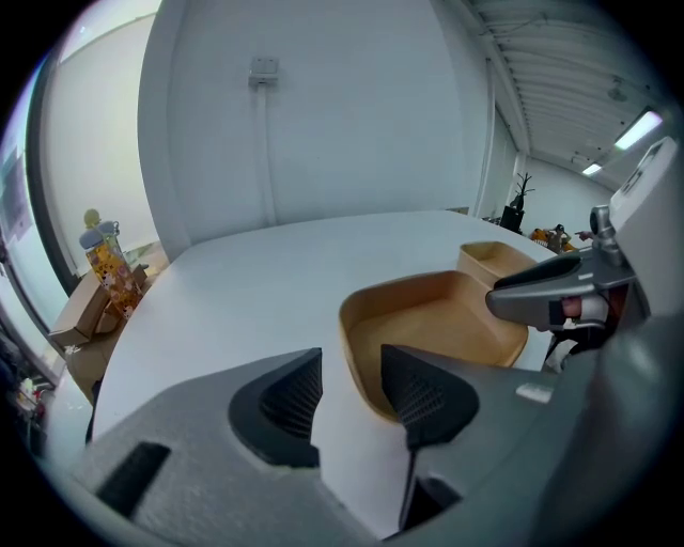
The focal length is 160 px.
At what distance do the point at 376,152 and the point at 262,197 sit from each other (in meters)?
0.48

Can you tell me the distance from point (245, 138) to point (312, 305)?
1.699ft

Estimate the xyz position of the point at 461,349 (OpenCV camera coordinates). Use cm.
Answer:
(10.3, 7.1, 12.0)

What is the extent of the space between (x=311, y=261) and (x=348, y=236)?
147mm

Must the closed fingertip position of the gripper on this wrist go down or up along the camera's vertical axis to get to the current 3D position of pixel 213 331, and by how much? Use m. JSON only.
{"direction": "down", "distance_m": 0.024}

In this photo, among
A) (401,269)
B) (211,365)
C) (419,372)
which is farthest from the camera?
(401,269)

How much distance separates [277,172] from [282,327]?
483 mm

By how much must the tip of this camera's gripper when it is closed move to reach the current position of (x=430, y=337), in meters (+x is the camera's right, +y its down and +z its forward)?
(0.065, 0.004, 0.018)

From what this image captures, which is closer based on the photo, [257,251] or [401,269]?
[401,269]

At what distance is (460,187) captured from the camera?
1.03m

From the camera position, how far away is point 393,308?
137 mm

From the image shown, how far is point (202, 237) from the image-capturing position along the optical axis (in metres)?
0.41

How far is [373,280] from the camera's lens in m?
0.26

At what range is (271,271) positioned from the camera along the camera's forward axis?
0.28 m

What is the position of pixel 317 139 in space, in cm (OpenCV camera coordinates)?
(-9.8, -44.4, 44.7)

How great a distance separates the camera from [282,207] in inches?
19.88

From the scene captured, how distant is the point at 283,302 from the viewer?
0.22 m

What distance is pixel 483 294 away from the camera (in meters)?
0.13

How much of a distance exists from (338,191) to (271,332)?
21.65 inches

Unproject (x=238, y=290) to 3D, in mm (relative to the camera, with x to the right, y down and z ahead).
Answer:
(-177, 30, 234)

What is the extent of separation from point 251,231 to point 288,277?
309 millimetres

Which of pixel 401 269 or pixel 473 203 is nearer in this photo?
pixel 401 269

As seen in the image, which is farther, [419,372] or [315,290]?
[315,290]

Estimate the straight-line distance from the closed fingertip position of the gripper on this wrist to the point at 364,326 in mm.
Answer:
23

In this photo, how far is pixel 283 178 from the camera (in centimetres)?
46.1

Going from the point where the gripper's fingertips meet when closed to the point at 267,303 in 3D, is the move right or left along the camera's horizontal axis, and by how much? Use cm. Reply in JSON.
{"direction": "left", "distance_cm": 12.1}

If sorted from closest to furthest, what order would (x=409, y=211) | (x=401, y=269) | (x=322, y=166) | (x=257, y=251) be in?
(x=401, y=269)
(x=257, y=251)
(x=322, y=166)
(x=409, y=211)
